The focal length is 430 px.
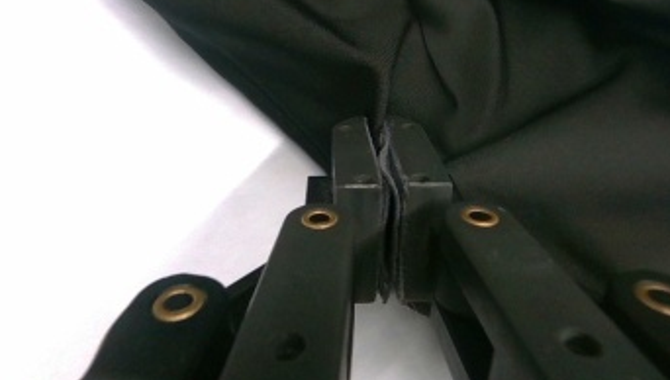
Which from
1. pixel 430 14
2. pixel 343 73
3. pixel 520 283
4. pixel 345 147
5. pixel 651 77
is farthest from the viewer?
pixel 651 77

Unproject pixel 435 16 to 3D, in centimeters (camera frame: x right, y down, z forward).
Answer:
(3.6, -6.3, 15.0)

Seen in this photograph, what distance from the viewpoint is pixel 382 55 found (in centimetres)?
13.3

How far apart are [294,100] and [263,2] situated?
0.103ft

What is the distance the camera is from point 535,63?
6.37 inches

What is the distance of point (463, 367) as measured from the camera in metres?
0.073

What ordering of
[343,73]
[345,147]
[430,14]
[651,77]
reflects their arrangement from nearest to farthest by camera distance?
[345,147] → [343,73] → [430,14] → [651,77]

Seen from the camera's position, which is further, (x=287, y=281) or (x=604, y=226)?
(x=604, y=226)

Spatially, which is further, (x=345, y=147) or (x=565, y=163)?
(x=565, y=163)

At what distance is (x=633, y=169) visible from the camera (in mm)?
155

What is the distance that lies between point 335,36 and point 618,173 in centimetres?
11.3

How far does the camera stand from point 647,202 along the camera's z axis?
0.488 feet

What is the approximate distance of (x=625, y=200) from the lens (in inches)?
5.79

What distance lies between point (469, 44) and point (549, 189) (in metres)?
0.058

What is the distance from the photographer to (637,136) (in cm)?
16.4

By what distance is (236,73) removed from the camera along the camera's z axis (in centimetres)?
14.0

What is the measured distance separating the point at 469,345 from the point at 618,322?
0.079 ft

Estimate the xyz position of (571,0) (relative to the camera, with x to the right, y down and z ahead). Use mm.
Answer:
(95, -76, 166)

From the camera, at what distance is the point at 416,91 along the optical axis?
0.138m

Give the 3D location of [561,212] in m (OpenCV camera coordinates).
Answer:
(0.074, 0.007, 0.138)

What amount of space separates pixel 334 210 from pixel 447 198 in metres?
0.023

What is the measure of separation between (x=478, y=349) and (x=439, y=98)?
8.9 centimetres

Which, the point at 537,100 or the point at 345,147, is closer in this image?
the point at 345,147
